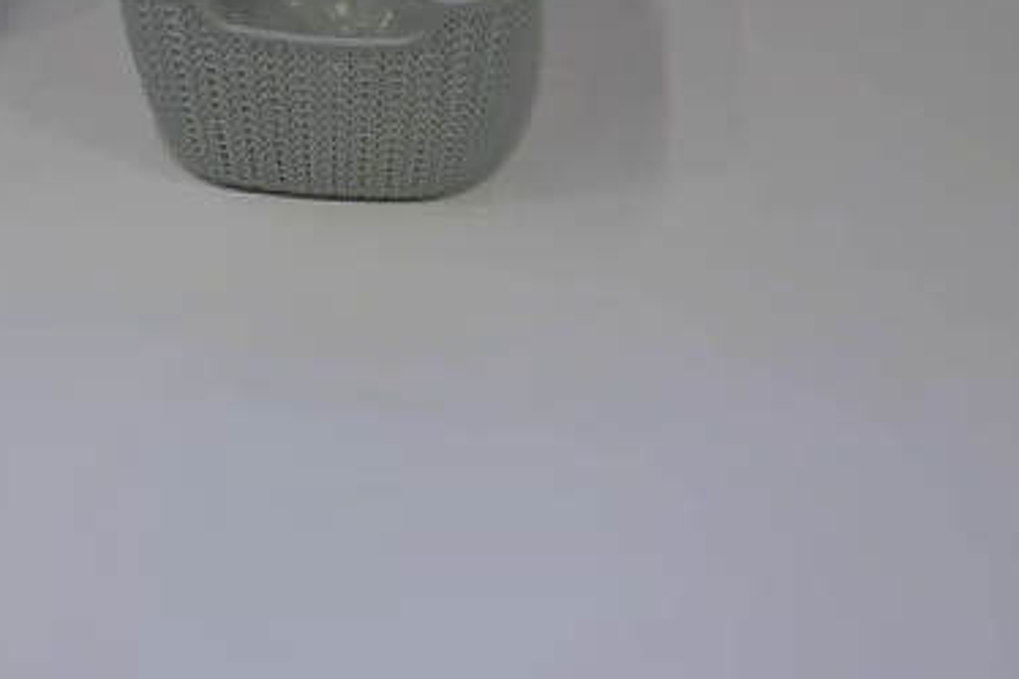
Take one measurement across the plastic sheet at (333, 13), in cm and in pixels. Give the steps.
Real size ≈ 6.0 cm
Edges: (224, 13), (407, 13)
Size in the image = 407 - 224 = 183 px
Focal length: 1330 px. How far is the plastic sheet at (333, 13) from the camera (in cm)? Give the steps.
Depth = focal length × real size / size in the image = 1330 × 6.0 / 183 = 43.6 cm
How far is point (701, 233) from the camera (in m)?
0.504
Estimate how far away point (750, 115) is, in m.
0.550
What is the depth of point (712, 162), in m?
0.531
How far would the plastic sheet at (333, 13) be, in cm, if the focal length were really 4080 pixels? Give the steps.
Depth = focal length × real size / size in the image = 4080 × 6.0 / 183 = 133.8 cm
